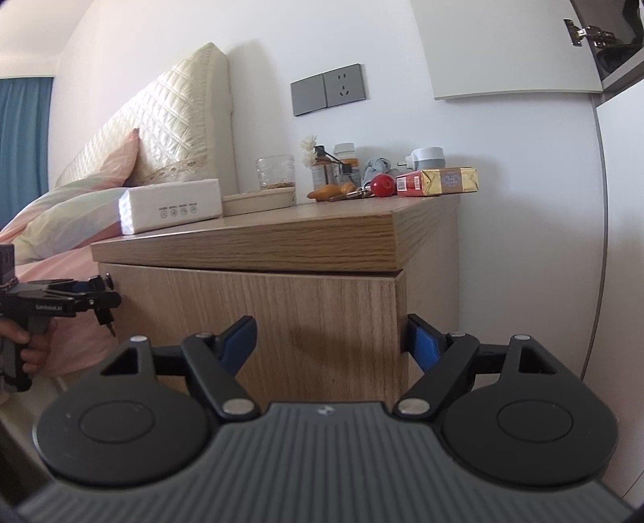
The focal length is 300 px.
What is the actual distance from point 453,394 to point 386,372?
5.8 centimetres

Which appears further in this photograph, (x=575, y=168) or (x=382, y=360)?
(x=575, y=168)

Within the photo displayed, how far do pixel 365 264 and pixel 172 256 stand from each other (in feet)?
0.43

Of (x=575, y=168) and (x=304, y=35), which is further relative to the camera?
(x=304, y=35)

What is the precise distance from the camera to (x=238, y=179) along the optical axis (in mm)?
746

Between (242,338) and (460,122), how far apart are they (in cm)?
52.4

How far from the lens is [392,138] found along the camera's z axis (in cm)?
54.0

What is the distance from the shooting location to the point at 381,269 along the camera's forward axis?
0.11 m

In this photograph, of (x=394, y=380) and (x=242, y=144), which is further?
(x=242, y=144)

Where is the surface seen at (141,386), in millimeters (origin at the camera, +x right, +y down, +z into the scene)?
(-45, 33, 57)

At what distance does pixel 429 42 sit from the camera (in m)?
0.43

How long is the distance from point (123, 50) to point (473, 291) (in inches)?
65.03

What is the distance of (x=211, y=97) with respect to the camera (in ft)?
2.13

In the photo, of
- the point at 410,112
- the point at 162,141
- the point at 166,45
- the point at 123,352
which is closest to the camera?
the point at 123,352

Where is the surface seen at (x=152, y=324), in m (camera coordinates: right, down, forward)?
(-0.146, 0.062, 0.215)

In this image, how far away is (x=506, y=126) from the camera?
42.4 centimetres

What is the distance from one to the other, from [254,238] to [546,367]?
0.13 metres

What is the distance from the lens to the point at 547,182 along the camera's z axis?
40.9 centimetres

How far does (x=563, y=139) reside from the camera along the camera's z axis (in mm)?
370

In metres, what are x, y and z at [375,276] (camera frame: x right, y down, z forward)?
(0.018, 0.009, 0.111)

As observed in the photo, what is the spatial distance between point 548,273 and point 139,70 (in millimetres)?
1470

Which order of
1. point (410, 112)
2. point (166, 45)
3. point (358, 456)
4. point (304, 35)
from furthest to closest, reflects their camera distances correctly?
point (166, 45) → point (304, 35) → point (410, 112) → point (358, 456)

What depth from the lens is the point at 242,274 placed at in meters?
0.14
